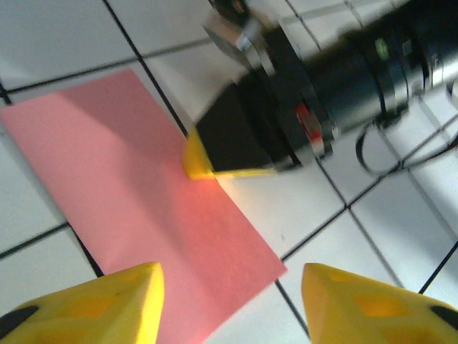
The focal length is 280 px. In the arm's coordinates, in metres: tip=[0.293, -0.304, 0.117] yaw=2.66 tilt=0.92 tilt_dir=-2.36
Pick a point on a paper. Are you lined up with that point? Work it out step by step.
Paper: pixel (129, 186)
Where the gripper would land if lowered straight down: (170, 283)
Gap right in the picture ≈ -0.034 m
Gap up in the picture ≈ 0.063 m
Picture right, in the arm's axes = (cos(yaw), sin(yaw)) = (cos(2.66), sin(2.66)) = (-0.886, 0.463)
Picture up, in the arm's axes = (-sin(yaw), cos(yaw)) = (-0.463, -0.886)
Move = gap right × picture right + gap up × picture up = -0.034 × (-0.886, 0.463) + 0.063 × (-0.463, -0.886) = (0.001, -0.072) m
Goal = tip + move = (0.293, -0.304) + (0.001, -0.072) = (0.294, -0.376) m
Length of the move = √(0.001² + (-0.072)²) = 0.072 m
Lined up (within 0.02 m)? 0.072 ≥ 0.02, so no
